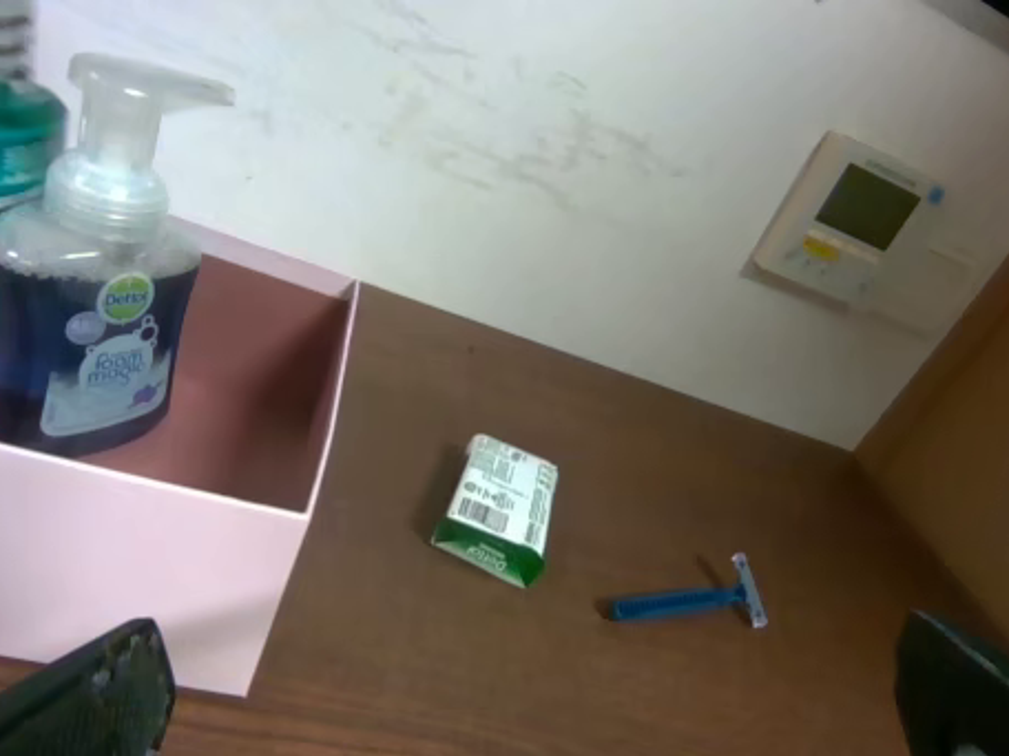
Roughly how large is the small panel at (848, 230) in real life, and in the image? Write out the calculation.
Physical size ~ 12.3 cm
Opposite edges: (812, 291), (890, 161)
Size in the image = sqrt((890 - 812)**2 + (291 - 161)**2) = 152 px
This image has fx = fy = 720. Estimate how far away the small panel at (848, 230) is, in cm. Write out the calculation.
Distance from the camera = focal length * physical size / size in the image = 720 * 12.3 / 152 = 58.3 cm
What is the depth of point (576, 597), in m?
0.383
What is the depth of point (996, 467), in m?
0.616
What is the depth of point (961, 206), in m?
0.629
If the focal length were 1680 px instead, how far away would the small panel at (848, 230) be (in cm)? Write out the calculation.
Distance from the camera = focal length * physical size / size in the image = 1680 * 12.3 / 152 = 135.9 cm
